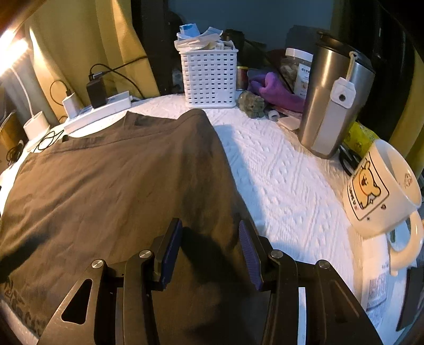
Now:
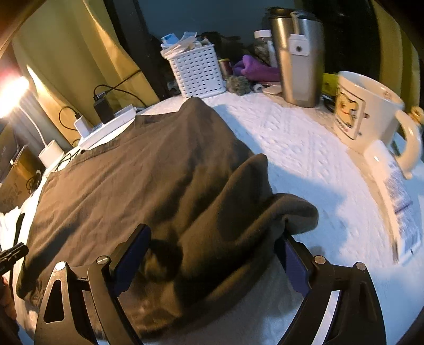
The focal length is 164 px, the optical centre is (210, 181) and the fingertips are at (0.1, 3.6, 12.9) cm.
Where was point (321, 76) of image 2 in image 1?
[348, 128]
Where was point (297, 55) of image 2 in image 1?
[337, 104]
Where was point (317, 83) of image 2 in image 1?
[343, 136]
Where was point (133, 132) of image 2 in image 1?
[120, 132]
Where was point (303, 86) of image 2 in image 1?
[328, 139]
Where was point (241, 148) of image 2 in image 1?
[238, 205]
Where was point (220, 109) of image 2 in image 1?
[225, 133]
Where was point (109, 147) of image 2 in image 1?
[91, 143]
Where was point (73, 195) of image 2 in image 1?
[46, 194]
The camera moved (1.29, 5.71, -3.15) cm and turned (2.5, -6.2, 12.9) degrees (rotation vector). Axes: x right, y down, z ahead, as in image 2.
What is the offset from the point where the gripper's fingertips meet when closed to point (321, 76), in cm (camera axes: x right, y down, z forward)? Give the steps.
Match in image 1: (348, 128)
Lens distortion: large, but it has little effect on this depth
Corrected for the turn = (348, 128) rotated by (-2.5, 6.2, -12.9) degrees = (362, 97)
Parallax in x = 362 - 321 = 41 px
Pixels from centre = 362 - 210 = 152 px
Depth = (focal length * move right - pixels from centre * move ahead) / parallax = (164 * 1.29 - 152 * (-3.15)) / 41 = (211.56 - (-478.8)) / 41 = 690.36 / 41 = 16.8 cm
Right of the camera ~ 17.2 cm
Down from the camera ~ -16.3 cm
From the fingertips = (right, down, depth) - fingertips = (17.2, -16.3, 16.8) - (0.1, 3.6, 12.9) = (17.1, -19.9, 3.9) cm
Would the fingertips close on that exact spot? no
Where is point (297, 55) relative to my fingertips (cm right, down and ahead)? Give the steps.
Match in image 1: (337, 104)
Lens distortion: large, but it has little effect on this depth
Corrected for the turn = (337, 104) rotated by (-2.5, 6.2, -12.9) degrees = (342, 76)
Parallax in x = 342 - 297 = 45 px
Pixels from centre = 342 - 210 = 132 px
Depth = (focal length * move right - pixels from centre * move ahead) / parallax = (164 * 1.29 - 132 * (-3.15)) / 45 = (211.56 - (-415.8)) / 45 = 627.36 / 45 = 13.9 cm
Right of the camera ~ 11.2 cm
Down from the camera ~ -16.2 cm
From the fingertips = (right, down, depth) - fingertips = (11.2, -16.2, 13.9) - (0.1, 3.6, 12.9) = (11.1, -19.8, 1.0) cm
Would the fingertips close on that exact spot? no
